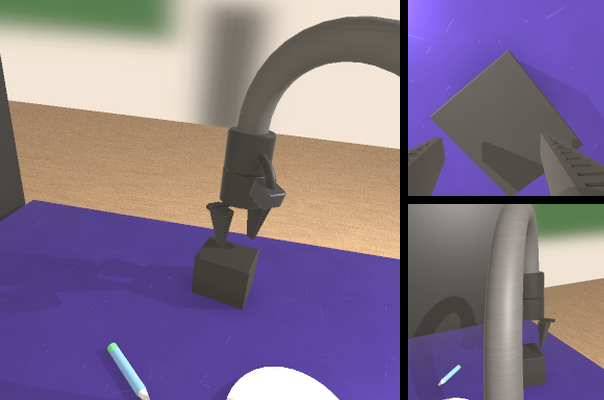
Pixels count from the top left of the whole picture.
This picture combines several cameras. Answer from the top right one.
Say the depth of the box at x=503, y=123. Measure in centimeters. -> roughly 12.1 cm
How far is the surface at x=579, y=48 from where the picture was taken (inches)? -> roughly 7.2 in
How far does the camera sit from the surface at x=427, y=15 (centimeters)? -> roughly 16.9 cm
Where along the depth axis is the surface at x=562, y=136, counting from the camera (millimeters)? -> roughly 125 mm
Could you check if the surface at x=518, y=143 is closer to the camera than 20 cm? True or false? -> true
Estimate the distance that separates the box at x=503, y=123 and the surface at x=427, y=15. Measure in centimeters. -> roughly 13.2 cm
